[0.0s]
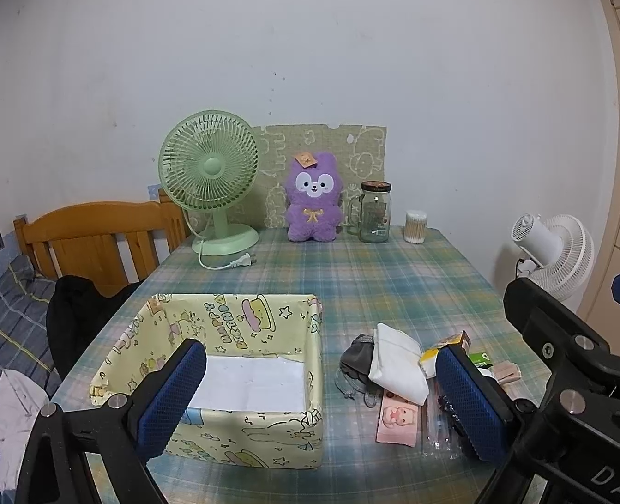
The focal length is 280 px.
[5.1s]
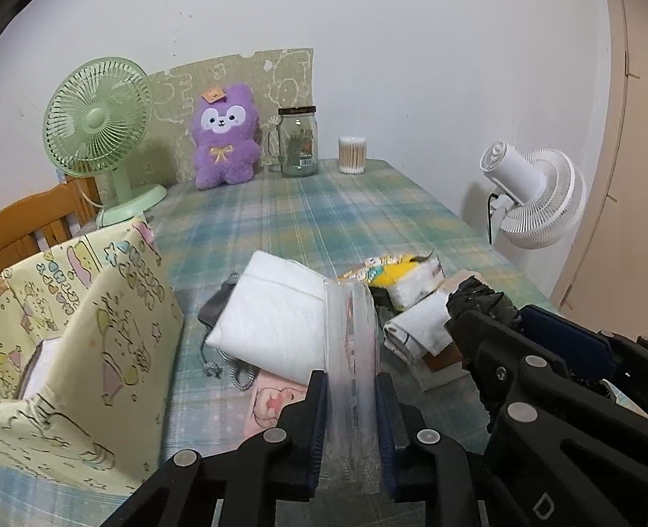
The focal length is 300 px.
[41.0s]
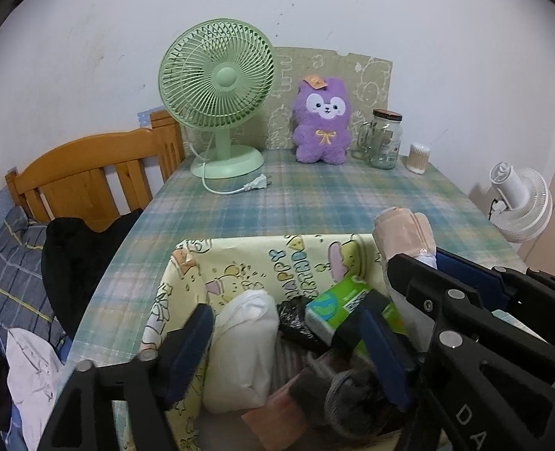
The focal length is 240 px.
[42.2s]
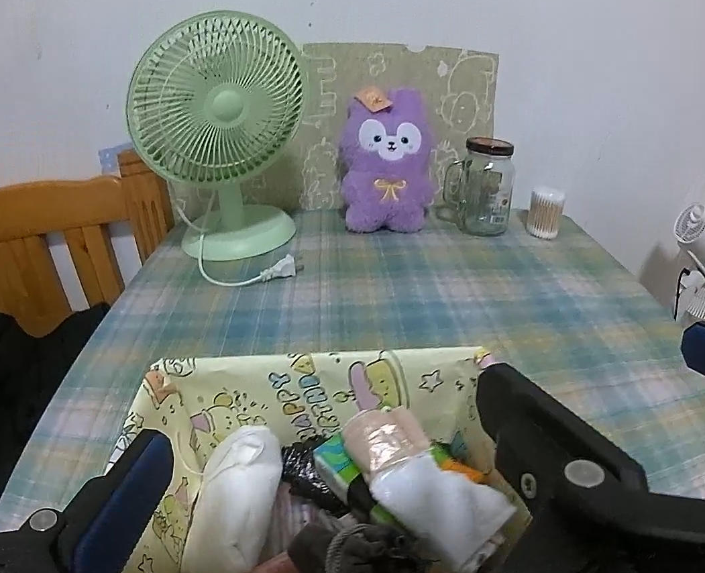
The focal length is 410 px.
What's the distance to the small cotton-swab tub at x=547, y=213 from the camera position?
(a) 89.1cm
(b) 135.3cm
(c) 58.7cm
(c)
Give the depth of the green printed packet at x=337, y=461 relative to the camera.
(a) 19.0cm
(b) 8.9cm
(a)
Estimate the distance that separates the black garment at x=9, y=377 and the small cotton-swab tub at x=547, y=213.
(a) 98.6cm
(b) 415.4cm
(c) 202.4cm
(a)
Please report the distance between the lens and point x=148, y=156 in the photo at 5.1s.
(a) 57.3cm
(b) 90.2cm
(a)
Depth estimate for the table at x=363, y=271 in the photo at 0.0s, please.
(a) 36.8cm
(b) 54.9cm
(b)
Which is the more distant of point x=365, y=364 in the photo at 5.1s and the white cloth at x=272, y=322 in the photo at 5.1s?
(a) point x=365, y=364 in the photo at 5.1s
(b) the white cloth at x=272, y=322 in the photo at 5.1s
(b)
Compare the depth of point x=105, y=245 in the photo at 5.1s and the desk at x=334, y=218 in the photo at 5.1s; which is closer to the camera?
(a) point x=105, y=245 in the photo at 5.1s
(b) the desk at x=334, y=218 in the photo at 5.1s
(a)
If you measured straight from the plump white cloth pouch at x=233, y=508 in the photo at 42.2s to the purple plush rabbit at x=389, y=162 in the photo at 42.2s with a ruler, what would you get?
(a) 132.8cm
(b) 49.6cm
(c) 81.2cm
(b)
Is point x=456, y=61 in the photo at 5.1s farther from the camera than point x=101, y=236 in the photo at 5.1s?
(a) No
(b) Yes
(b)
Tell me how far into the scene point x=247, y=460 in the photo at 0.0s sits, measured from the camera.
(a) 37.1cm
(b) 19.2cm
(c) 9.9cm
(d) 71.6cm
(b)
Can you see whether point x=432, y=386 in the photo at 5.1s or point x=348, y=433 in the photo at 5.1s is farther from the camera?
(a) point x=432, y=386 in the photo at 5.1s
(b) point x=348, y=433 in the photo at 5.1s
(a)
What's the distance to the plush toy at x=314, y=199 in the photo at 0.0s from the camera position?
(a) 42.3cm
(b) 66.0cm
(b)
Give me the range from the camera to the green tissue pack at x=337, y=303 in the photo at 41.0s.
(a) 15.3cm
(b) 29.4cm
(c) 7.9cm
(a)
